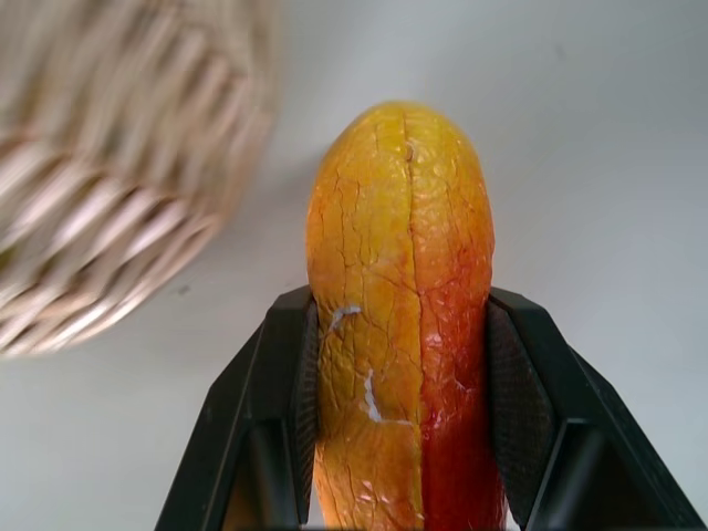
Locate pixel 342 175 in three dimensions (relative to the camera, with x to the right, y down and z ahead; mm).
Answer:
(-2, -17, 83)

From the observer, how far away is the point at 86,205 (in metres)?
0.103

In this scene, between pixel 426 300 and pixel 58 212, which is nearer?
pixel 426 300

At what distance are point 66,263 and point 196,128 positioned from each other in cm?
4.9

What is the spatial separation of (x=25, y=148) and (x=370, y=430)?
3.41 inches

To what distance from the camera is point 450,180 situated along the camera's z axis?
81 millimetres

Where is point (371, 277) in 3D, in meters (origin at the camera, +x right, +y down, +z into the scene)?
(0.003, 0.002, 0.076)

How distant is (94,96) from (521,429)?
104 mm

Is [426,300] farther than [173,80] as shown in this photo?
No

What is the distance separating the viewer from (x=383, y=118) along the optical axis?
3.34 inches

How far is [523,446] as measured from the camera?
0.066 metres

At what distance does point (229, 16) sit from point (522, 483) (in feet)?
0.409

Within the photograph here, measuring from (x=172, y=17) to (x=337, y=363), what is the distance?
0.087 metres

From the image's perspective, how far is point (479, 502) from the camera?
2.90 inches

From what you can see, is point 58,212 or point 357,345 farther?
point 58,212

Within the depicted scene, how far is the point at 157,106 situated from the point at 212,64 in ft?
0.065

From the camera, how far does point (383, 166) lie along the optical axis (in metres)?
0.079

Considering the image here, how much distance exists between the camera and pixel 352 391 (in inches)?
2.93

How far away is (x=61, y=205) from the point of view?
0.100 metres

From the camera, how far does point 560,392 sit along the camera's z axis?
2.44 inches

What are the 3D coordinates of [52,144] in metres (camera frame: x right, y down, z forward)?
(-0.062, -0.025, 0.090)
